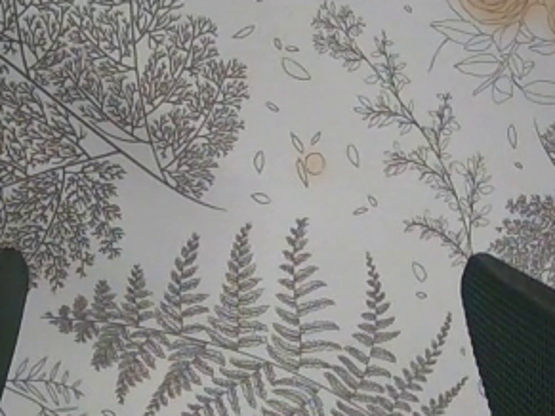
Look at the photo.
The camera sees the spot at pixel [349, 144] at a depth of 25.3 cm.
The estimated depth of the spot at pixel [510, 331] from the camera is 12.4 cm.
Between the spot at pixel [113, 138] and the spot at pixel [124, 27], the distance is 3.4 cm.
